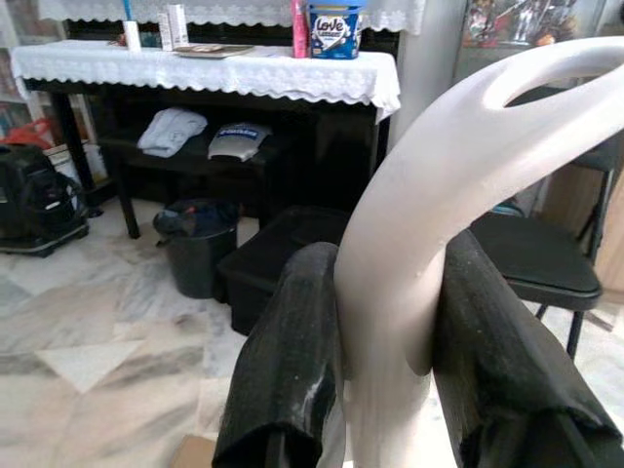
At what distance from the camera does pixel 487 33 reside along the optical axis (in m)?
1.190

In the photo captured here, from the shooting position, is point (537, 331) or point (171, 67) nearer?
point (537, 331)

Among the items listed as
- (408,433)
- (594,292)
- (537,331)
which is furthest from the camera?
(594,292)

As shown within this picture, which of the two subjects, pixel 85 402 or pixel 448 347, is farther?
pixel 85 402

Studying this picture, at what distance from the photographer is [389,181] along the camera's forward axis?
6.4cm

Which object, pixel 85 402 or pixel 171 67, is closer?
pixel 85 402

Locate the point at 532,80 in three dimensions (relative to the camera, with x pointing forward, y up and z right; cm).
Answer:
(6.7, 2.6, 3.8)

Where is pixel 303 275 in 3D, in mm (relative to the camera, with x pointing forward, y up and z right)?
(72, -9, -2)

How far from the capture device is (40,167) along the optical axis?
53.18 inches

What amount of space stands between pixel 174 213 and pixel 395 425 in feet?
4.013

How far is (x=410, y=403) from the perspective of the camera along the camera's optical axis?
0.265ft

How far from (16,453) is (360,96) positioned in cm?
114.8

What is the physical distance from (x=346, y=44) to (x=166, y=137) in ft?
2.034

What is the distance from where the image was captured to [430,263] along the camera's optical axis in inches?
2.50

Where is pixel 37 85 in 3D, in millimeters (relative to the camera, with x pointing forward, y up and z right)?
(1392, 513, -987)

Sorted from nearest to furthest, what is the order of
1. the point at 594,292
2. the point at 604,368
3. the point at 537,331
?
the point at 537,331, the point at 594,292, the point at 604,368

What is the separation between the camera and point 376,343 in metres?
0.071

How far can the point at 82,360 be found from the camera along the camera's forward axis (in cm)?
102.5

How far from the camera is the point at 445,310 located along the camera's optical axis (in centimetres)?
6.9

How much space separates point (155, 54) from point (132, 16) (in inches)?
8.42

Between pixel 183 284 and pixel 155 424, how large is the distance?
435mm

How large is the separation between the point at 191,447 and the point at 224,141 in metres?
0.839

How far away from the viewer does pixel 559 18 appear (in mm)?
1143
